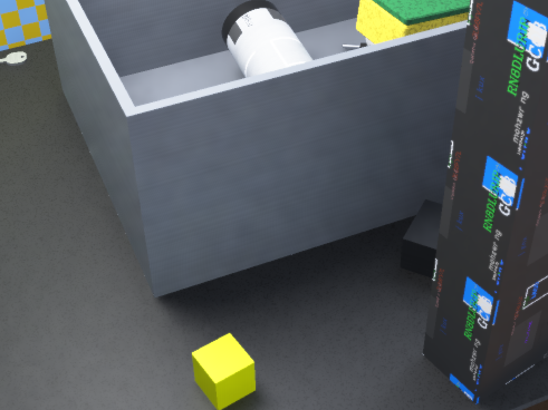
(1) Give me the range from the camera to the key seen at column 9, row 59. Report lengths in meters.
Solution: Approximately 0.938 m.
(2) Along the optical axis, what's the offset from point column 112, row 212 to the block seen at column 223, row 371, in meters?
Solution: Approximately -0.161 m.
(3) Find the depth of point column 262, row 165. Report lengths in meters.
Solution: Its depth is about 0.654 m.
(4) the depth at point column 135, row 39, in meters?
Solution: Roughly 0.889 m.
